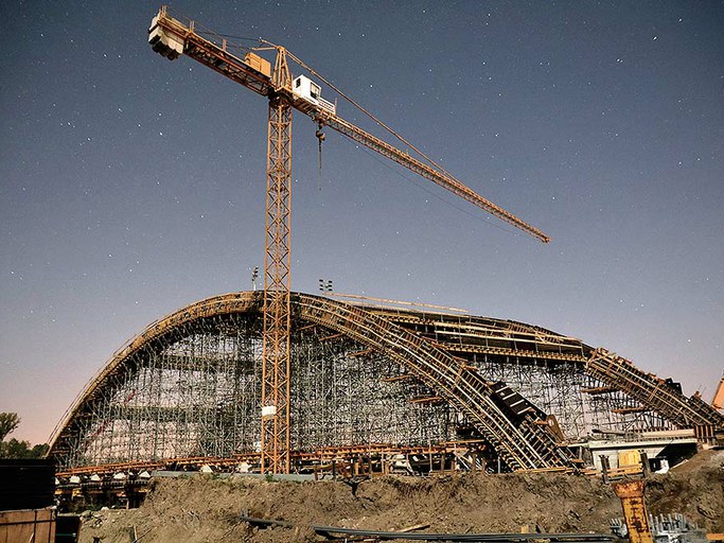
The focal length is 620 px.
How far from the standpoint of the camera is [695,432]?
41814mm

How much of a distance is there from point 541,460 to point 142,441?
37.3 meters

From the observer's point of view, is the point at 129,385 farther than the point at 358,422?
Yes

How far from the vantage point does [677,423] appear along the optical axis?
43787mm

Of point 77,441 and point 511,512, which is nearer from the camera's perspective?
point 511,512

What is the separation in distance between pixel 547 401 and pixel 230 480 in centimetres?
2458

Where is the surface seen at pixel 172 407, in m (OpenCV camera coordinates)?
(-16.67, 11.99, 54.40)

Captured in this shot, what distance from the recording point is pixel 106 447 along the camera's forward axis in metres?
57.0

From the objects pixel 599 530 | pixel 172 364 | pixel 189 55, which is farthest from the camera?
pixel 172 364

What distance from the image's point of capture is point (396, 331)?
40.7 meters

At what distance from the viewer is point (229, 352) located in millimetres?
51280

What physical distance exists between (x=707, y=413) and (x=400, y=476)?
25988mm

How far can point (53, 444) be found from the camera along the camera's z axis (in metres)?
61.8

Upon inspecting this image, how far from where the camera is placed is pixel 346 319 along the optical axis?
140ft

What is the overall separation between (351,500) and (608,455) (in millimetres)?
19651

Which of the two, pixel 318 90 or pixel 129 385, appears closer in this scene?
pixel 318 90

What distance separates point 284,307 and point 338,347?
4983 mm

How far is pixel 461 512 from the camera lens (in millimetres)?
26820

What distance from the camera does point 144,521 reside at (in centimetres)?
3148

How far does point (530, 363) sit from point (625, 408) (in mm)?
7827

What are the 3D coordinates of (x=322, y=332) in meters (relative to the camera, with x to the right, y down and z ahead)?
(-2.90, 4.53, 45.74)

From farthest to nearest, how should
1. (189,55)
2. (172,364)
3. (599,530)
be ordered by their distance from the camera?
(172,364), (189,55), (599,530)

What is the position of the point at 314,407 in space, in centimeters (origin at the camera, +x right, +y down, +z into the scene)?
(-352, 1008, 4556)
